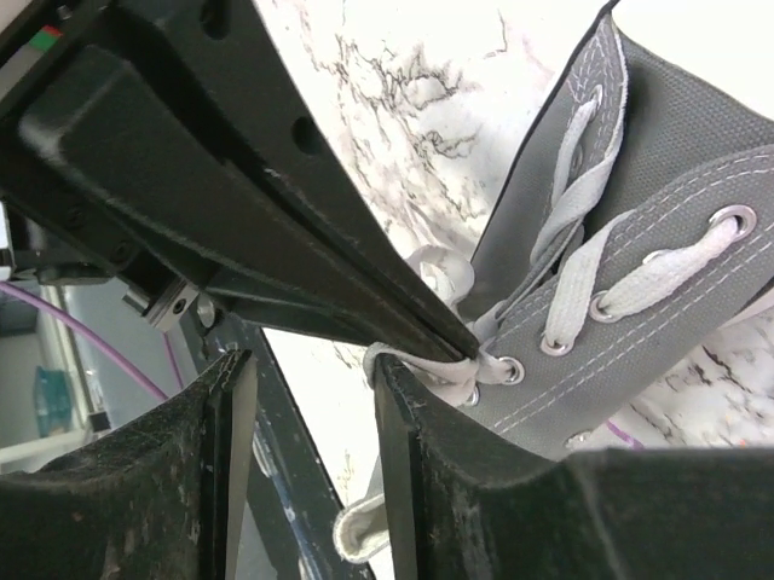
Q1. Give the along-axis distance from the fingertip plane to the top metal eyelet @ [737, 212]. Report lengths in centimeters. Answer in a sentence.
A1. The forward offset of the top metal eyelet @ [737, 212] from the gripper's fingertips along the tool axis is 0.8 centimeters.

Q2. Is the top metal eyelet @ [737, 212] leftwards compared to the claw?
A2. No.

